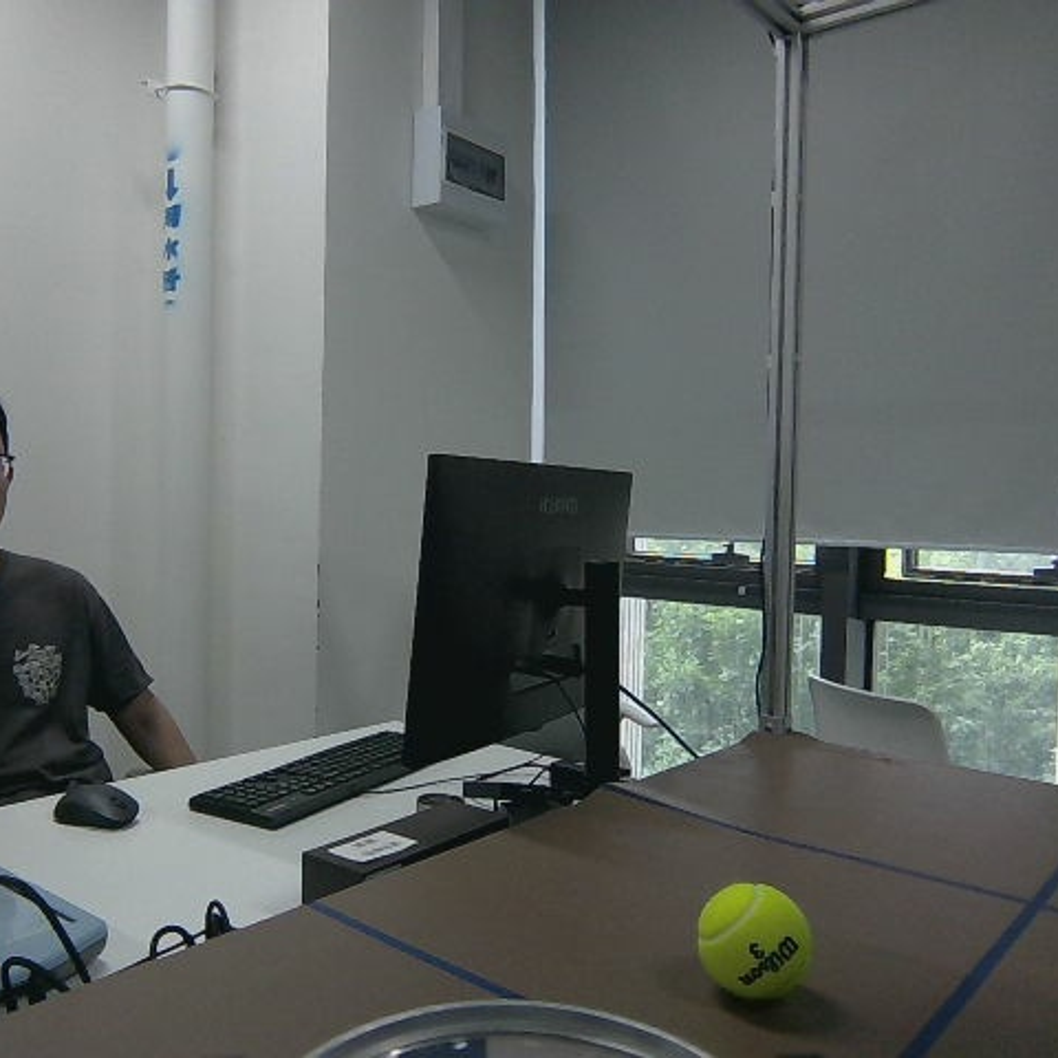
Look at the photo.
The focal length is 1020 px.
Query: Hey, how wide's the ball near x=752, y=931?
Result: Approximately 66 millimetres.
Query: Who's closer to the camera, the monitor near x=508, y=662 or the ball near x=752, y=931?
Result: The ball is nearer.
